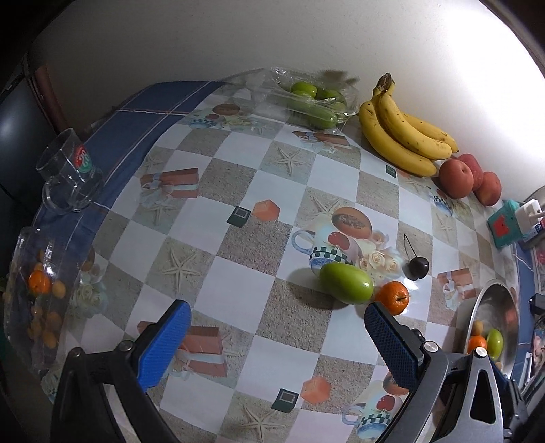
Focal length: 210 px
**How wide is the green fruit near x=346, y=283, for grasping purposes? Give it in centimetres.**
approx. 3.5 cm

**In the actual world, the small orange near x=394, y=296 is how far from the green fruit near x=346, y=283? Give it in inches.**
approx. 2.3 in

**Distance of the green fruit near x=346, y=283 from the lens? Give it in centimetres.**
approx. 18.1 cm

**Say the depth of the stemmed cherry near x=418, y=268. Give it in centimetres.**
approx. 20.9 cm

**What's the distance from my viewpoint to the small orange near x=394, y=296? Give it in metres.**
approx. 0.181 m

